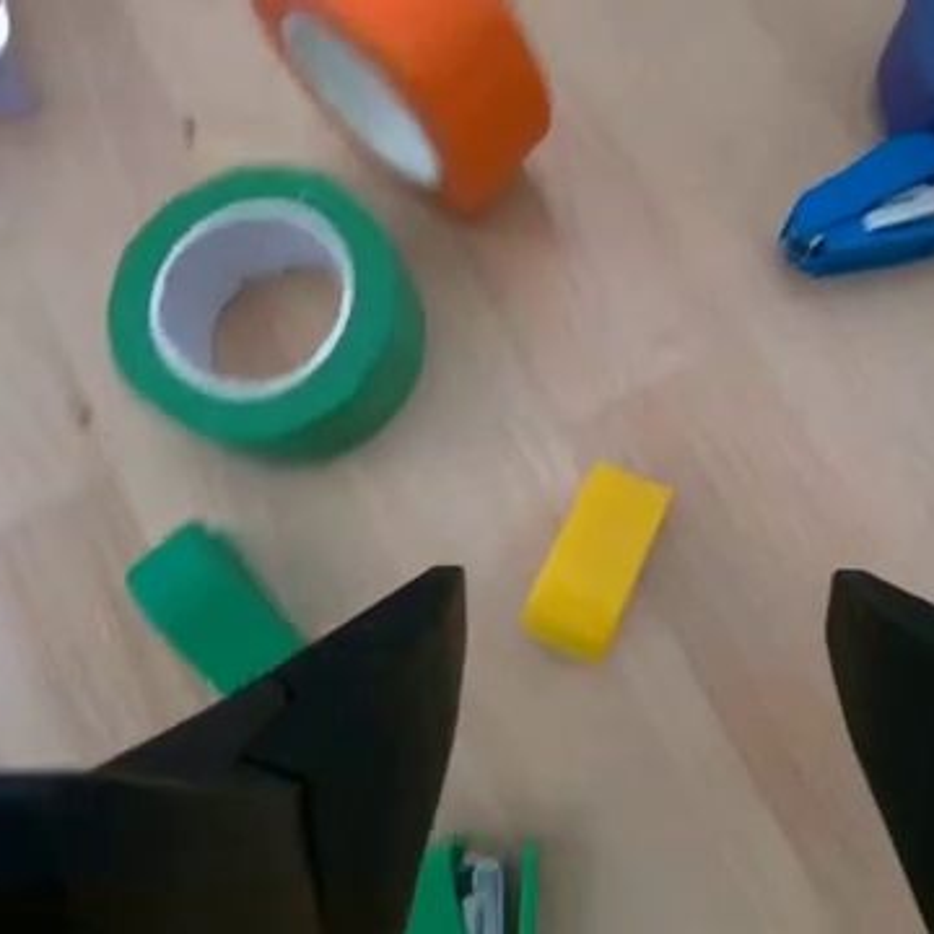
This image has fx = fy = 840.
in the image, relative to the small blue stapler @ (886, 208), is the small yellow block-shaped stapler @ (598, 559) left or right? Answer: Left.
The small yellow block-shaped stapler @ (598, 559) won't move. To reach it, does the small blue stapler @ (886, 208) go up or down in the image? Answer: Down.
